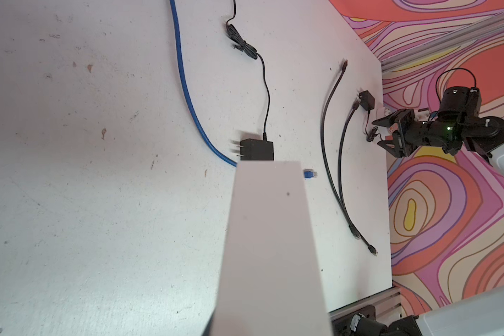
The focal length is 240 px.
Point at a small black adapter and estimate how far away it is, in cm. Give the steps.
Location: (256, 149)
Edges: (240, 149), (273, 149)
Apparent span = 273 - 240 = 33 px
Real span ≈ 5.3 cm
Distance from the camera = focal length * real span / apparent span = 240 * 5.3 / 33 = 38.5 cm
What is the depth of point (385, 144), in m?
0.68
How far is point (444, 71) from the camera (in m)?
0.78
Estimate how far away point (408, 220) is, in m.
0.77
